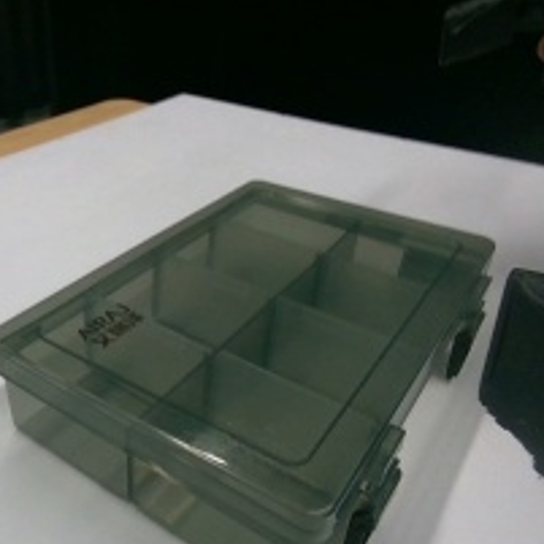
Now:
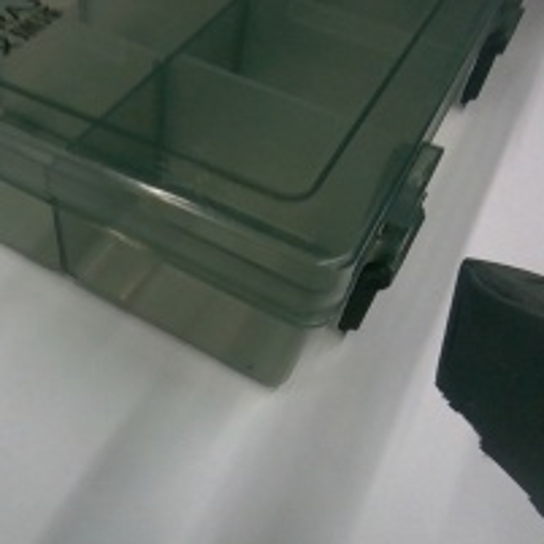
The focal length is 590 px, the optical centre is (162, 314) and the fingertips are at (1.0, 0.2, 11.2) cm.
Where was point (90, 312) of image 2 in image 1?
[146, 533]
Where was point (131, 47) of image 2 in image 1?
[188, 343]
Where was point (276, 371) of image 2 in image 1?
out of view
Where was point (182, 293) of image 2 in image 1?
[216, 524]
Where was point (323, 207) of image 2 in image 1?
[315, 471]
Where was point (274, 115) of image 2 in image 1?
[285, 400]
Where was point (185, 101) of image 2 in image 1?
[223, 385]
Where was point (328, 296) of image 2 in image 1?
[318, 536]
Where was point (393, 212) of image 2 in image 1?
[372, 474]
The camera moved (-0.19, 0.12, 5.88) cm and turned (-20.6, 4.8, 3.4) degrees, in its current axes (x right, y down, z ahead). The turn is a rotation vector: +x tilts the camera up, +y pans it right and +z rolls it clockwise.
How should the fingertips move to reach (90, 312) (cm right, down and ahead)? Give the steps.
In image 1: (146, 533)
Lens distortion: small
Corrected for the turn = (146, 533) rotated by (20.6, -4.8, -3.4) degrees = (105, 314)
Parallax in x = 105 - 90 = 15 px
Pixels from centre = 105 - 162 = -57 px
Depth = (focal length * move right - pixels from centre * move ahead) / parallax = (590 * (-0.19) - (-57) * 5.88) / 15 = (-112.1 - (-335.16)) / 15 = 223.06 / 15 = 14.9 cm
Right of the camera = (x - centre x) * depth / focal length = (90 - 162) * 14.9 / 590 = -1.8 cm
Down from the camera = (y - centre y) * depth / focal length = (312 - 314) * 14.9 / 590 = -0.1 cm
From the fingertips = (right, down, depth) - fingertips = (-1.8, -0.1, 14.9) - (1.0, 0.2, 11.2) = (-2.8, -0.3, 3.7) cm
Would closing now pinch that exact spot? no
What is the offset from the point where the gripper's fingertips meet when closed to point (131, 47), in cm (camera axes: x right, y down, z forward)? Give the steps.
In image 1: (188, 343)
Lens distortion: small
Corrected for the turn = (188, 343) rotated by (20.6, -4.8, -3.4) degrees = (133, 125)
Parallax in y = 125 - 47 = 78 px
Pixels from centre = 125 - 314 = -189 px
Depth = (focal length * move down - pixels from centre * move ahead) / parallax = (590 * 0.12 - (-189) * 5.88) / 78 = (70.8 - (-1111.32)) / 78 = 1182.12 / 78 = 15.2 cm
Right of the camera = (x - centre x) * depth / focal length = (131 - 162) * 15.2 / 590 = -0.8 cm
Down from the camera = (y - centre y) * depth / focal length = (47 - 314) * 15.2 / 590 = -6.9 cm
From the fingertips = (right, down, depth) - fingertips = (-0.8, -6.9, 15.2) - (1.0, 0.2, 11.2) = (-1.8, -7.1, 4.0) cm
Would closing now pinch that exact spot? no
